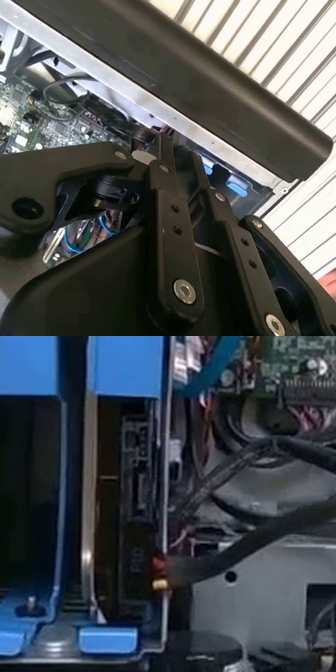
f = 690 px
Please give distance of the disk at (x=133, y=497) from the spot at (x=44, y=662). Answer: approximately 0.053 m
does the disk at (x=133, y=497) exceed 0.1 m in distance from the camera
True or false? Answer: true
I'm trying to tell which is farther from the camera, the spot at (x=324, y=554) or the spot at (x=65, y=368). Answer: the spot at (x=324, y=554)
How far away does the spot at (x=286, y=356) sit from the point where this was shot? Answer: approximately 0.331 m
